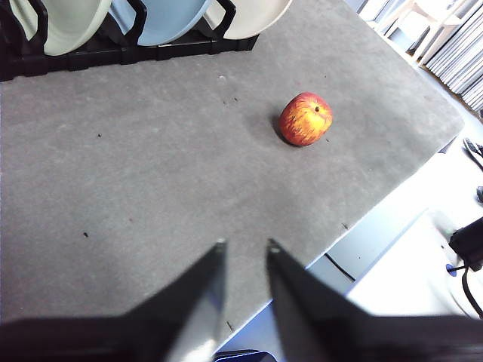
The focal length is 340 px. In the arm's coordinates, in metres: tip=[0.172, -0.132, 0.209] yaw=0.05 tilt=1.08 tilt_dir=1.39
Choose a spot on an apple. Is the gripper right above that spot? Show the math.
Apple: at (306, 118)
Spot straight below the gripper: (151, 361)
Offset right in the picture: about 0.150 m
Offset up in the picture: about 0.302 m
Picture right, in the arm's axes = (cos(yaw), sin(yaw)) = (cos(0.05), sin(0.05)) = (0.999, 0.050)
Picture up, in the arm's axes = (-sin(yaw), cos(yaw)) = (-0.050, 0.999)
Move = offset right * picture right + offset up * picture up = 0.150 * (0.999, 0.050) + 0.302 * (-0.050, 0.999) = (0.135, 0.309) m
New position = tip + move = (0.172, -0.132) + (0.135, 0.309) = (0.307, 0.177) m
Distance to move = sqrt(0.135^2 + 0.309^2) = 0.337 m
Lined up (within 0.02 m)? 0.337 >= 0.02, so no
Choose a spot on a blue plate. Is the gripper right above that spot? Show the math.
Blue plate: at (170, 19)
Spot straight below the gripper: (151, 361)
Offset right in the picture: about -0.055 m (measured parallel to the ground, though from here the point appears right of the landing spot)
Offset up in the picture: about 0.388 m
Picture right, in the arm's axes = (cos(yaw), sin(yaw)) = (cos(0.05), sin(0.05)) = (0.999, 0.050)
Picture up, in the arm's axes = (-sin(yaw), cos(yaw)) = (-0.050, 0.999)
Move = offset right * picture right + offset up * picture up = -0.055 * (0.999, 0.050) + 0.388 * (-0.050, 0.999) = (-0.074, 0.385) m
New position = tip + move = (0.172, -0.132) + (-0.074, 0.385) = (0.098, 0.253) m
Distance to move = sqrt((-0.074)^2 + 0.385^2) = 0.392 m
Lined up (within 0.02 m)? 0.392 >= 0.02, so no
